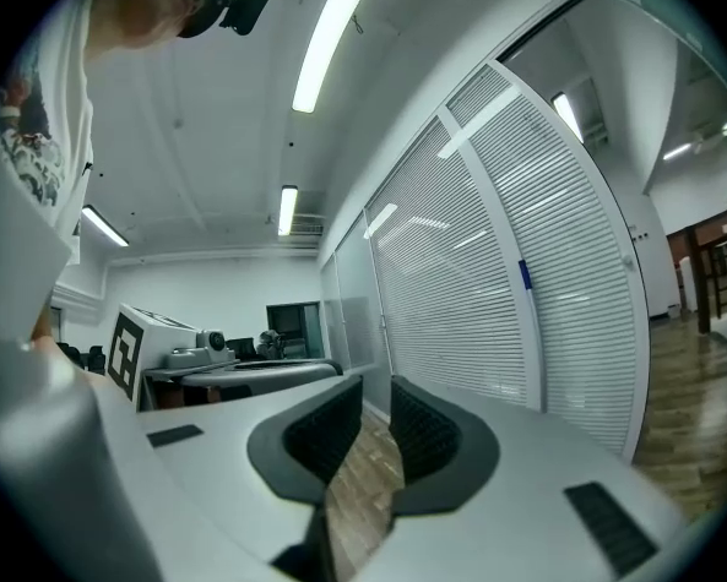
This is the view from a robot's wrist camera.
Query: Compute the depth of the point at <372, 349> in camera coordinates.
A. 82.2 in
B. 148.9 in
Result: A.
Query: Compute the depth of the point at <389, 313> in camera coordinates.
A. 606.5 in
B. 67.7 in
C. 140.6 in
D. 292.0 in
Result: B.
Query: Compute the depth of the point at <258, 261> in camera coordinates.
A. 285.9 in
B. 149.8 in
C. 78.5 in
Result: B.
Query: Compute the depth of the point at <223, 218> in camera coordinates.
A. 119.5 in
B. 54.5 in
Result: A.
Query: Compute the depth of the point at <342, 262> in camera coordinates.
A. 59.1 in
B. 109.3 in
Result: B.
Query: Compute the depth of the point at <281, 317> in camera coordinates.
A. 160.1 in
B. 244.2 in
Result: A.
